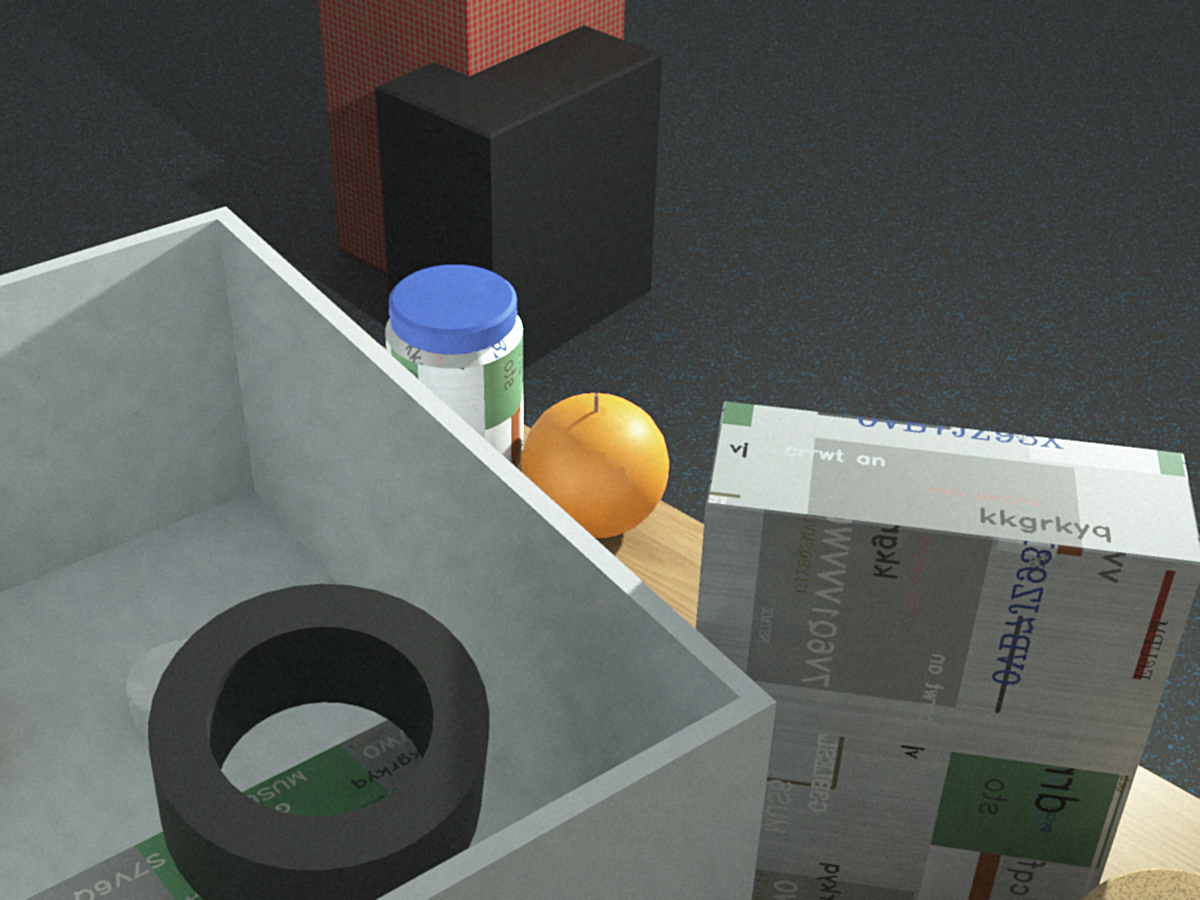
Operator: What's the range from the camera to the point at (468,542)? [cm]
Robot: 68.1 cm
Operator: Tell me which of the point at (784,17) and the point at (214,582) is more distant from the lens.
Robot: The point at (784,17)
Operator: Is the point at (1106,6) nearer than 610 cm to the camera or not? Answer yes or no.
Robot: Yes
Operator: Please compare the point at (430,603) and the point at (798,776) and say which is nearer to the camera.
Robot: The point at (798,776)
Operator: So how far away from us is the point at (994,672) in this picture? [cm]
Robot: 56.6 cm
Operator: Say how far the point at (214,582) is from the point at (994,672). [cm]
Robot: 42.2 cm
